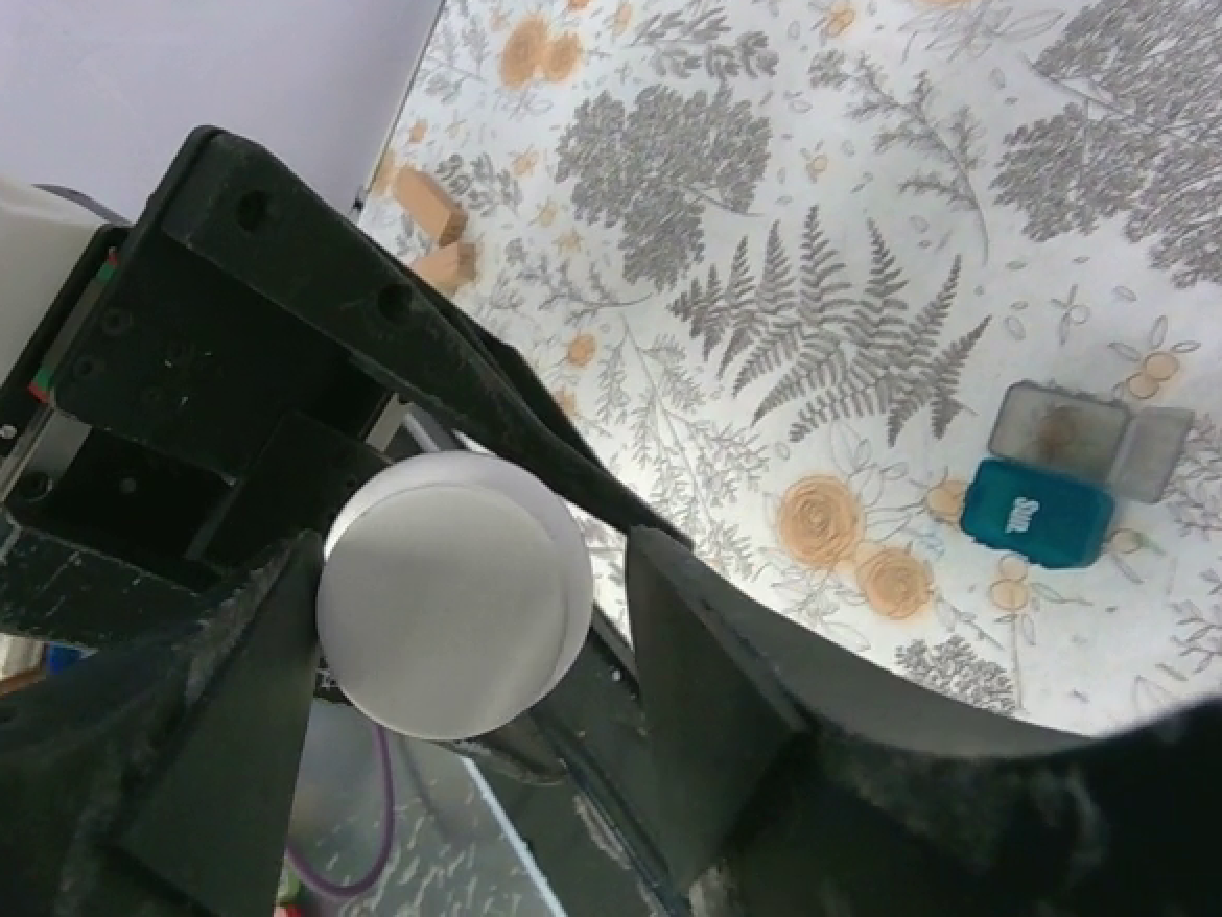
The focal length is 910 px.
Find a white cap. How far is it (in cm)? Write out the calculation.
Location: (456, 590)
Edges: (318, 595), (592, 595)
Apparent size = 592 - 318 = 274 px
Real size ≈ 4.2 cm
Depth = focal length * real size / apparent size = 910 * 4.2 / 274 = 13.9 cm
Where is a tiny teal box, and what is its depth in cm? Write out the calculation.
Location: (1035, 516)
Edges: (1022, 555), (1050, 473)
Apparent size = sqrt((1050 - 1022)^2 + (555 - 473)^2) = 87 px
Real size ≈ 2.8 cm
Depth = focal length * real size / apparent size = 910 * 2.8 / 87 = 29.3 cm
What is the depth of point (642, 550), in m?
0.14
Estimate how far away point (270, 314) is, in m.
0.19
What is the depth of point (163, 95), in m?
0.69
